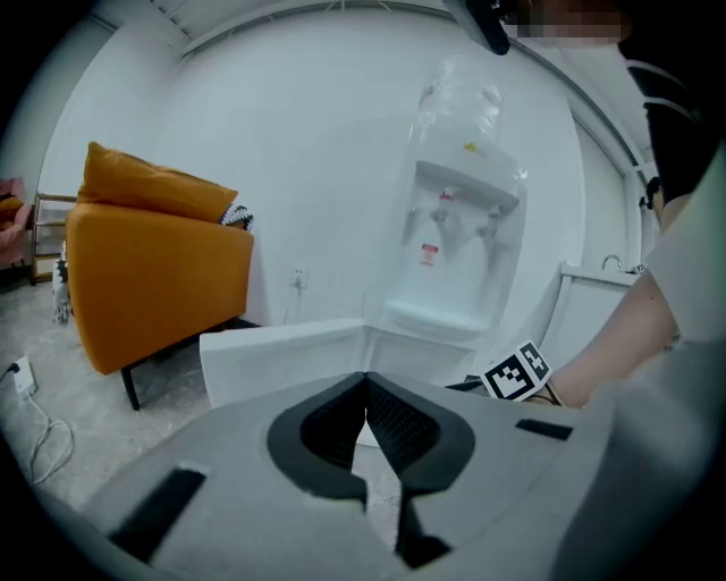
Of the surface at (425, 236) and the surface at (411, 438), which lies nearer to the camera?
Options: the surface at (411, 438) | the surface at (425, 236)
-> the surface at (411, 438)
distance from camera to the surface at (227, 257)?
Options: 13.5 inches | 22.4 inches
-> 22.4 inches
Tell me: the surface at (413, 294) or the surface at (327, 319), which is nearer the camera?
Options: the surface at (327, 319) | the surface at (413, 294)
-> the surface at (413, 294)
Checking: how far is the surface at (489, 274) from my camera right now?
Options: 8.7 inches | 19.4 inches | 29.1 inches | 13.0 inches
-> 13.0 inches
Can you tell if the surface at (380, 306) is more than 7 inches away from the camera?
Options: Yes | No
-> Yes
